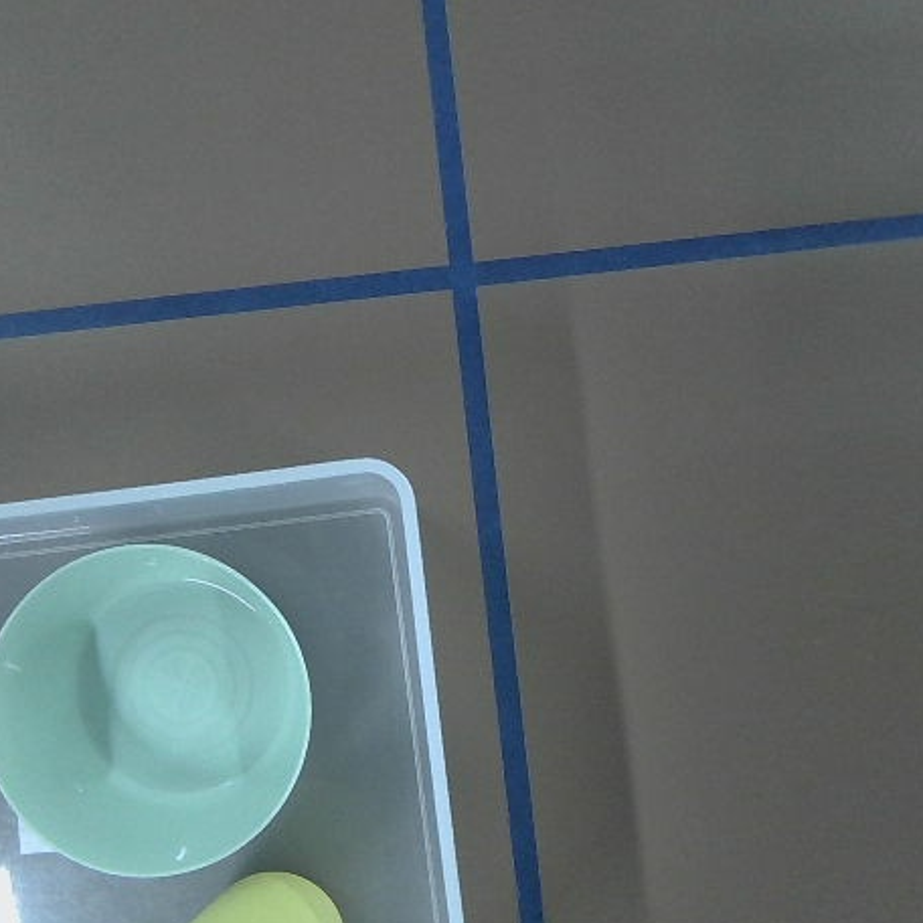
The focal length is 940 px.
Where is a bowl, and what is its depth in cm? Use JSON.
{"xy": [146, 685], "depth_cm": 38.0}
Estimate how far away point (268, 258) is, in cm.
38.4
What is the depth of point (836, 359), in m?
0.380
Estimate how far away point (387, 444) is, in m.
0.383
